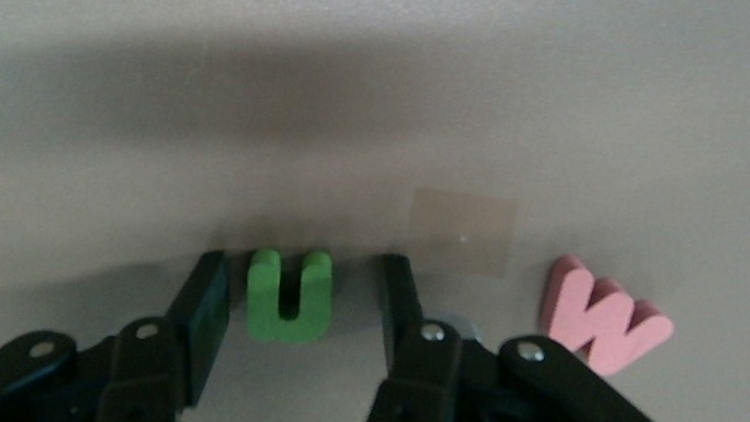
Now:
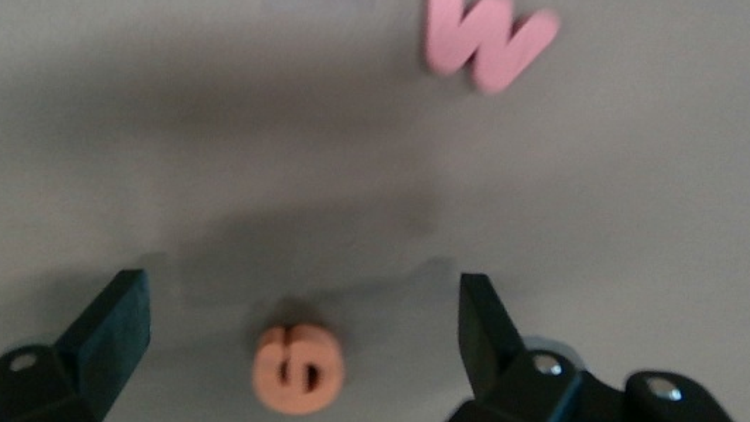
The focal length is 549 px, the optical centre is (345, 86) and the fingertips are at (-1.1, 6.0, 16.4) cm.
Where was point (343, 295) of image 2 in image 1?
out of view
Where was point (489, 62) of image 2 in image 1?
[604, 350]
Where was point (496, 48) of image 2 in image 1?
[613, 339]
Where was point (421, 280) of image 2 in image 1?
out of view
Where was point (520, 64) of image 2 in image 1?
[632, 354]
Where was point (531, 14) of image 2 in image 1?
[649, 315]
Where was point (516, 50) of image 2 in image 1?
[631, 342]
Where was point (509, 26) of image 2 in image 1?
[627, 321]
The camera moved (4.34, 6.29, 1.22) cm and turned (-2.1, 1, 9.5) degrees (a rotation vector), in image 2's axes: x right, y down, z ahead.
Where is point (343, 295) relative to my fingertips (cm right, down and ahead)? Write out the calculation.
In image 1: out of view, so can't triangulate
Depth by eye ~ 16.4 cm
Right of the camera = (x - centre x) * depth / focal length = (343 - 345) * 16.4 / 549 = -0.1 cm
Down from the camera = (y - centre y) * depth / focal length = (295 - 86) * 16.4 / 549 = 6.2 cm
Offset = (right, down, depth) - fingertips = (-0.1, 6.2, 16.4) - (-1.1, 6.0, 16.4) = (1.0, 0.2, 0.0) cm
Would the fingertips close on that exact spot? yes
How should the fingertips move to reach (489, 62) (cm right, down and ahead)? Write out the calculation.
In image 1: (604, 350)
Lens distortion: small
Without the rotation = (604, 350) rotated by (2.1, -1, -9.5) degrees = (626, 279)
Disparity in y = 279 - 62 = 217 px
Pixels from centre = 279 - 86 = 193 px
Depth = (focal length * move down - pixels from centre * move ahead) / disparity = (549 * 6.29 - 193 * 1.22) / 217 = (3453.21 - 235.46) / 217 = 3217.75 / 217 = 14.8 cm
Right of the camera = (x - centre x) * depth / focal length = (489 - 345) * 14.8 / 549 = 3.9 cm
Down from the camera = (y - centre y) * depth / focal length = (62 - 86) * 14.8 / 549 = -0.6 cm
Offset = (right, down, depth) - fingertips = (3.9, -0.6, 14.8) - (-1.1, 6.0, 16.4) = (5.0, -6.6, -1.6) cm
Would the fingertips close on that exact spot? no
